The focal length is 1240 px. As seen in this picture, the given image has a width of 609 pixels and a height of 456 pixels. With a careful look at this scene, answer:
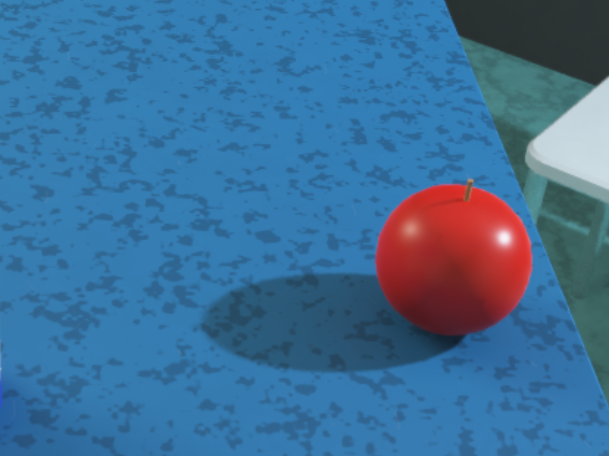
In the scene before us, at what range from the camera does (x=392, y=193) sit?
67.2cm

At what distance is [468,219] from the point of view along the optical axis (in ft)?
1.773

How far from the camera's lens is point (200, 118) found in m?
0.717

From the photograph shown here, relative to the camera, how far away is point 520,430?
0.526 metres

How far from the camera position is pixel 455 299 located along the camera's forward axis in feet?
1.764

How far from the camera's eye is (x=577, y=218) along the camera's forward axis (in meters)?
2.439

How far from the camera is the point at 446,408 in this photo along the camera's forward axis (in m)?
0.532

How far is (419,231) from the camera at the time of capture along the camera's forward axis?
54.2 cm

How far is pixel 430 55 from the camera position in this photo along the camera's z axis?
81.7 cm
